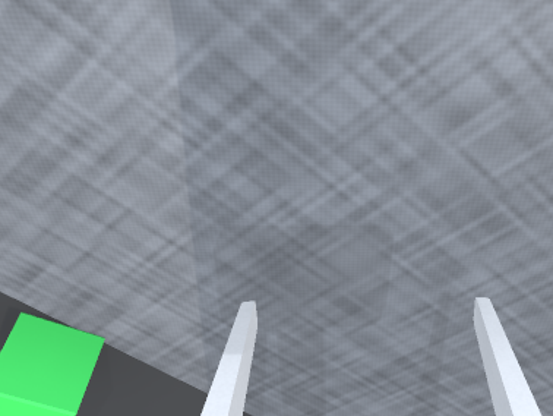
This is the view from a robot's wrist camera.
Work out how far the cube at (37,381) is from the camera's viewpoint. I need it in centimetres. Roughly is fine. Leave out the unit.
23
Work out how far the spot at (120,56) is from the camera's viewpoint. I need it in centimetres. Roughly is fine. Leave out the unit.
16
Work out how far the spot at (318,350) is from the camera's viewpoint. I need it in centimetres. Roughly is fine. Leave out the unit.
25
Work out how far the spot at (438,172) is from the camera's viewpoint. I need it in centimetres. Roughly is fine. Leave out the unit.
17
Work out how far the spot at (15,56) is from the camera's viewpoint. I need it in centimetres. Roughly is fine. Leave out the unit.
16
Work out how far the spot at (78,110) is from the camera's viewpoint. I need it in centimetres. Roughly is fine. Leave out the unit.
17
